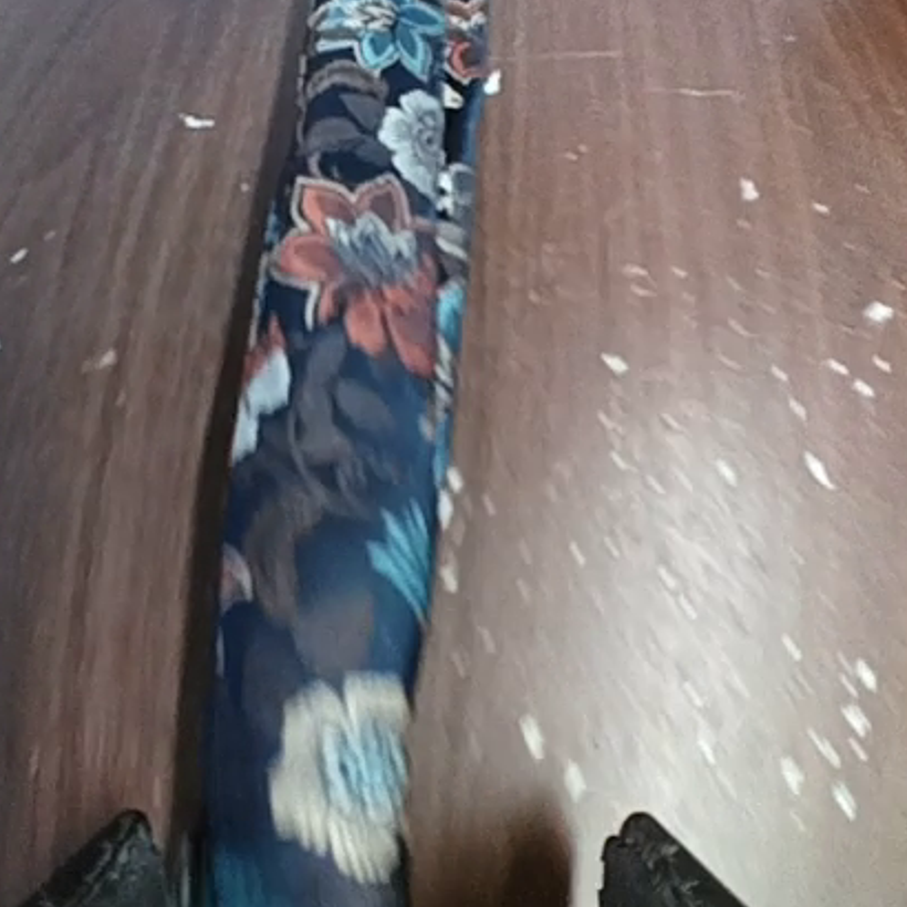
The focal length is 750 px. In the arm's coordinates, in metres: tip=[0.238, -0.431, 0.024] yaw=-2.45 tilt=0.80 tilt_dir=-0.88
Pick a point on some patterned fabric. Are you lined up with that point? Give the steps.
Patterned fabric: at (359, 310)
Where the gripper would land, going straight down: (383, 857)
Offset right in the image ≈ -0.005 m
Offset up in the image ≈ 0.081 m
Image right, in the arm's axes = (cos(yaw), sin(yaw)) = (cos(-2.45), sin(-2.45)) = (-0.770, -0.638)
Image up, in the arm's axes = (-sin(yaw), cos(yaw)) = (0.638, -0.770)
Move = offset right × image right + offset up × image up = -0.005 × (-0.770, -0.638) + 0.081 × (0.638, -0.770) = (0.056, -0.059) m
Target = tip + move = (0.238, -0.431) + (0.056, -0.059) = (0.294, -0.490) m
Distance to move = √(0.056² + (-0.059)²) = 0.081 m
Lined up (within 0.02 m)? 0.081 ≥ 0.02, so no
